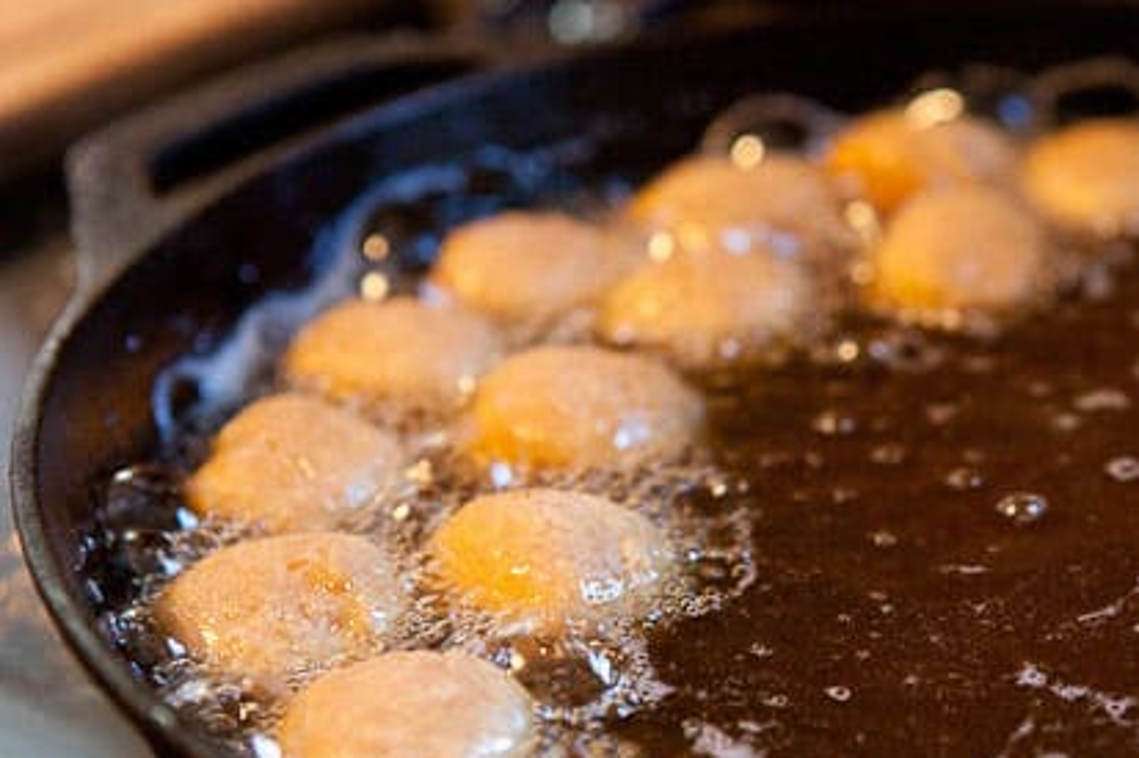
* **estimated 3D distance, point [1082, 420] to the skillet handle at [235, 133]:** 7.2 inches
* **estimated 3D distance, point [456, 431] to point [266, 106]:** 3.4 inches
* **camera range to the skillet handle:** 21.1 inches
* **estimated depth of point [1046, 563]:** 17.9 inches
* **range to point [456, 431]:** 19.3 inches
* **point [1082, 420] distance from viewpoint:** 19.3 inches
